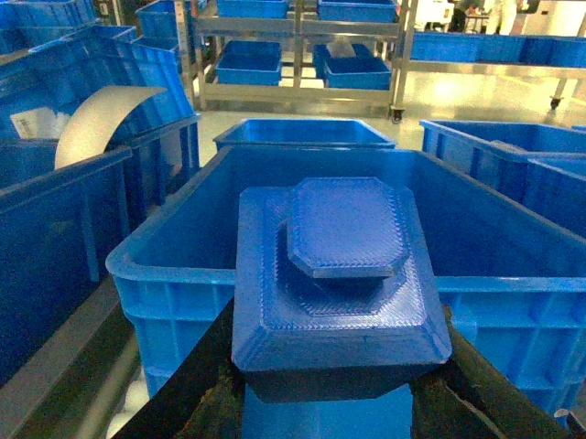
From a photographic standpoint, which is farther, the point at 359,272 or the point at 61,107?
the point at 61,107

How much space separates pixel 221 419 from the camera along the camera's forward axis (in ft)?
0.21

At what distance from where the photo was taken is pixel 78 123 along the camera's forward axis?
1.757 feet

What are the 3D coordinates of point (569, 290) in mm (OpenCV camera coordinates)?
(148, 34, 202)

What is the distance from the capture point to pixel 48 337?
1.300ft

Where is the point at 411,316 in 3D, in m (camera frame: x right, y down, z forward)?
(0.020, 0.016, 0.065)

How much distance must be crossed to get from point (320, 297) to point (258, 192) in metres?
0.03

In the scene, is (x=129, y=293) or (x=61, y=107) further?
(x=61, y=107)

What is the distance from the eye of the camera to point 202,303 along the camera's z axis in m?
0.21

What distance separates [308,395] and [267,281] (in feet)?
0.10

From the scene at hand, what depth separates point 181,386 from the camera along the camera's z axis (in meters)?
0.06

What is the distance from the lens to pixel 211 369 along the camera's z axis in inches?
2.52

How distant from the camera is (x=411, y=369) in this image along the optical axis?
0.07 metres

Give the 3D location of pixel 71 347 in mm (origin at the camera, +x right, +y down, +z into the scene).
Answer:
(-220, 115, 356)

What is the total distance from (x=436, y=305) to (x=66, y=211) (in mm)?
453

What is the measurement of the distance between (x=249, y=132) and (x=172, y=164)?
0.886 feet

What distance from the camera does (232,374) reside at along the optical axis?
66 mm

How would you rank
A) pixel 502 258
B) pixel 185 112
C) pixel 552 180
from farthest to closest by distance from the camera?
pixel 185 112, pixel 552 180, pixel 502 258

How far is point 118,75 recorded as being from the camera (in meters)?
0.62

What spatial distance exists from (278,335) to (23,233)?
0.38m

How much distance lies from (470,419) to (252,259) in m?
0.05

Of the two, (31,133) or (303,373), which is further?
(31,133)

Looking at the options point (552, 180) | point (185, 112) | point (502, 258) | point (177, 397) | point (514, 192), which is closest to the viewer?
point (177, 397)
